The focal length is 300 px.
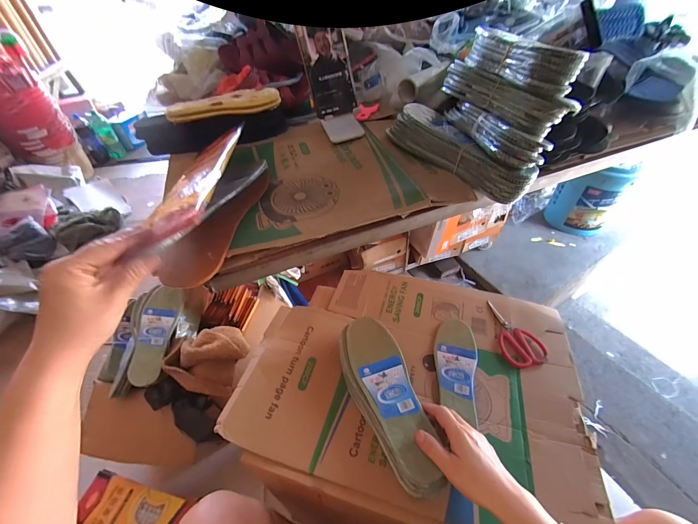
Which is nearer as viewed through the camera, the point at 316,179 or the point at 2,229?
the point at 316,179

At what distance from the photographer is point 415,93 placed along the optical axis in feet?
1.982

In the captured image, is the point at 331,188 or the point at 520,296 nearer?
the point at 331,188

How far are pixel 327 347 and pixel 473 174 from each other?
37.9cm

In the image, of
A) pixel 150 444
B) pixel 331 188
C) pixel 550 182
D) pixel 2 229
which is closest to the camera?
pixel 331 188

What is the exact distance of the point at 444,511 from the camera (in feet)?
1.259

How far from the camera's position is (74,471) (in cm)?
23.7

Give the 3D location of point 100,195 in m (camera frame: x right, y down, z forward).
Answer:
(-1.433, -0.386, 1.731)

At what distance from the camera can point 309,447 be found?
443 millimetres

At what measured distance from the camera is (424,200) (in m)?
0.407

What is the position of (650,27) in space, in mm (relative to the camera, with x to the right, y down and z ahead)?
(1167, -908, 1157)

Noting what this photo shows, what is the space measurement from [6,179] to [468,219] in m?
2.396

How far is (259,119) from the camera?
0.584 m

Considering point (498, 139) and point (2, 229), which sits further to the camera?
point (2, 229)

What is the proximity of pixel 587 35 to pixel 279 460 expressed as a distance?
3.063 feet

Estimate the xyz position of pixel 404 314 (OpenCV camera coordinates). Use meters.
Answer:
(0.113, 0.108, 0.615)

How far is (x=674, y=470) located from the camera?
822 mm

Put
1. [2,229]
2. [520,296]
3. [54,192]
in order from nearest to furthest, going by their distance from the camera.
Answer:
[520,296], [2,229], [54,192]

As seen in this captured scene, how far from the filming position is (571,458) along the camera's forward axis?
41.5cm

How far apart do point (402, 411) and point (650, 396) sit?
1.007m

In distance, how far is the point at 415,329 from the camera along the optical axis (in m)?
0.591

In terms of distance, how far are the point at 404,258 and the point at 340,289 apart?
0.573 meters

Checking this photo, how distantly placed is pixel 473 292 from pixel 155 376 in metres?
0.726
